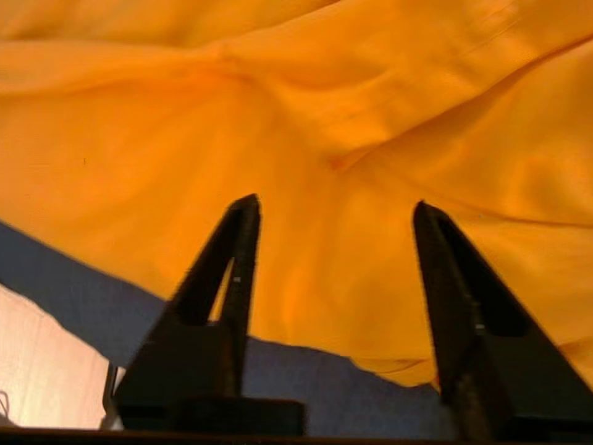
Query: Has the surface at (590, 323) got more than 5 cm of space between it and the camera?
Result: yes
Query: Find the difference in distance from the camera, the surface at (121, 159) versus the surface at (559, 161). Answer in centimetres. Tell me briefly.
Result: About 6.5 cm further away.
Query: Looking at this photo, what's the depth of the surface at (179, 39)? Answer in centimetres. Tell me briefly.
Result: I'd say 18.4 cm.
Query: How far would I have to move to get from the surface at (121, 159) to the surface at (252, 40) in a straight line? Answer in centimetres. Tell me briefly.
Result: Around 8.8 cm.
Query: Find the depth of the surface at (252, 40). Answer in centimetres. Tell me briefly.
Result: The camera is 16.3 cm from the surface at (252, 40).
